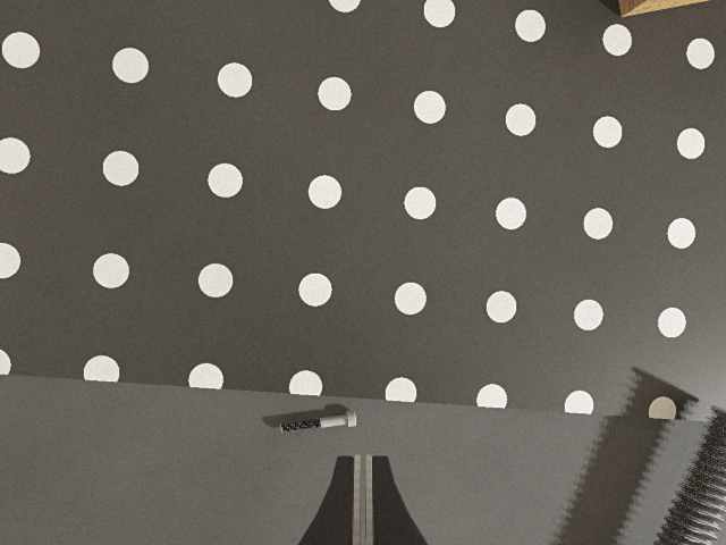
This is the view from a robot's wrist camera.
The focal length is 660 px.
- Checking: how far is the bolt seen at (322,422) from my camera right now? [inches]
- About 7.8 in.
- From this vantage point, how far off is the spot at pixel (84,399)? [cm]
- About 19.1 cm.
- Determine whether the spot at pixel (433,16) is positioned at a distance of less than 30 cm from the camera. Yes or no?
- Yes.
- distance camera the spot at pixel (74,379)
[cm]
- About 19.0 cm.
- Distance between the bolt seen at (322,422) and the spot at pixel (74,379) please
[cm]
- About 7.3 cm.
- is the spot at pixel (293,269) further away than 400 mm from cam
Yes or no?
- No.
